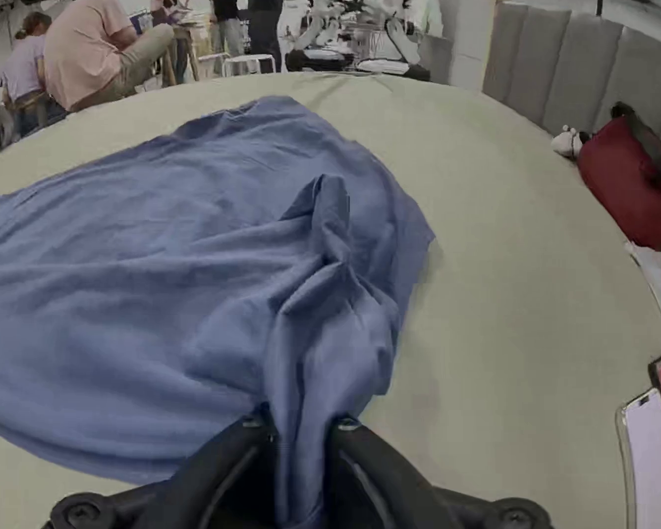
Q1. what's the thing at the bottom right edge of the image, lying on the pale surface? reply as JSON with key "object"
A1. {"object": "smartphone"}

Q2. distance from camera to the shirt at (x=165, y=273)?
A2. Around 131 mm.

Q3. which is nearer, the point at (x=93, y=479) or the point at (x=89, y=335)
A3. The point at (x=93, y=479).

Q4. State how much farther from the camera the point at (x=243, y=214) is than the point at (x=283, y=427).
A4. Around 96 mm.

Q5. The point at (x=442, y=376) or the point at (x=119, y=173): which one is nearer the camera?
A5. The point at (x=442, y=376).

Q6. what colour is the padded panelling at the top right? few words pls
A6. Grey

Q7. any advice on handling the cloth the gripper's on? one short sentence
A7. Keep a firm pinch on the bunched fabric and lift slowly so it doesn't slip or drag.

